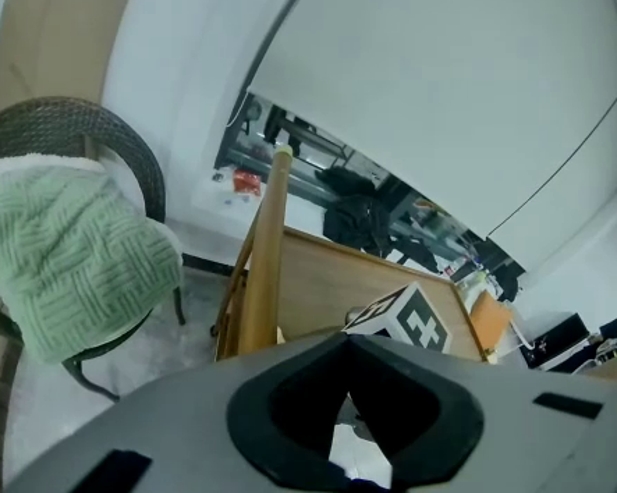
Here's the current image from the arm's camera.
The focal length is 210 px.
If I'm looking through this camera, how far away is the spot at pixel (449, 252)? Round it. Write numbers in words. Answer: One hundred fifty-three centimetres.
If I'm looking through this camera, how far away is the spot at pixel (167, 360)? Round it. Write numbers in words. Answer: Sixty-nine centimetres.
If I'm looking through this camera, how far away is the spot at pixel (340, 339)? Round it. Write numbers in words. Answer: Ten centimetres.
If I'm looking through this camera, how far away is the spot at pixel (195, 344)? Round it. Write numbers in words. Answer: Seventy-eight centimetres.
If I'm looking through this camera, how far away is the spot at pixel (372, 213)? Round it. Write numbers in words. Answer: One hundred centimetres.
If I'm looking through this camera, how far away is the spot at pixel (327, 287)? Round it. Write numbers in words. Answer: Thirty-seven centimetres.
The spot at pixel (212, 241) from the spot at pixel (372, 213), distance? Round it. Write numbers in words. Answer: Seventy-three centimetres.
